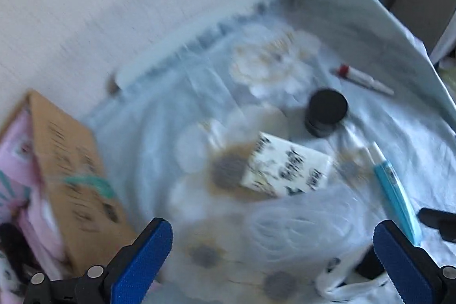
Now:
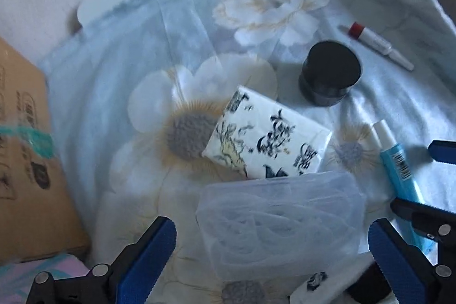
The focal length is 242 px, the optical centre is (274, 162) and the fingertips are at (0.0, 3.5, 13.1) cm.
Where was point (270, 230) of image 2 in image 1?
[295, 231]
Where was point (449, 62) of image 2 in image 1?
[424, 82]
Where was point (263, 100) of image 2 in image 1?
[278, 140]
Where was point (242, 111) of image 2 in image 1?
[265, 150]
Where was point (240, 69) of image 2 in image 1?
[259, 117]
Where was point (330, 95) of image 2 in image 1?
[327, 129]
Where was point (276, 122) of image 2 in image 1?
[290, 155]
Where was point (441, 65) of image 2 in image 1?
[418, 85]
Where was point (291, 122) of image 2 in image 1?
[301, 155]
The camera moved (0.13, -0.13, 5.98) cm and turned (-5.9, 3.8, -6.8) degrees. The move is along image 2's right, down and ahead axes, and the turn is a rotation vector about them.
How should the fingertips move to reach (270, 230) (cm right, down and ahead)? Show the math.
In image 1: (295, 231)
Lens distortion: small
Corrected for the turn = (295, 231) rotated by (5.9, -3.8, 6.8) degrees = (272, 206)
Shift in y = 206 - 230 = -24 px
Pixels from centre = 206 - 162 = 44 px
Depth = (focal length × move down - pixels from centre × move ahead) / shift = (242 × (-0.13) - 44 × 5.98) / (-24) = (-31.46 - 263.12) / (-24) = -294.58 / (-24) = 12.3 cm
Right of the camera = (x - centre x) × depth / focal length = (270 - 274) × 12.3 / 242 = -0.2 cm
Down from the camera = (y - centre y) × depth / focal length = (230 - 162) × 12.3 / 242 = 3.5 cm
Offset = (right, down, depth) - fingertips = (-0.2, 3.5, 12.3) - (0.0, 3.5, 13.1) = (-0.2, 0.0, -0.8) cm
Between the fingers? yes
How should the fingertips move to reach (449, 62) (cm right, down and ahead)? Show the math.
In image 1: (424, 82)
Lens distortion: too large to triangulate
Depth by eye ≈ 17.7 cm
Right of the camera ≈ 17.2 cm
Down from the camera ≈ -9.8 cm
Offset = (right, down, depth) - fingertips = (17.2, -9.8, 17.7) - (0.0, 3.5, 13.1) = (17.2, -13.3, 4.6) cm
Between the fingers? no
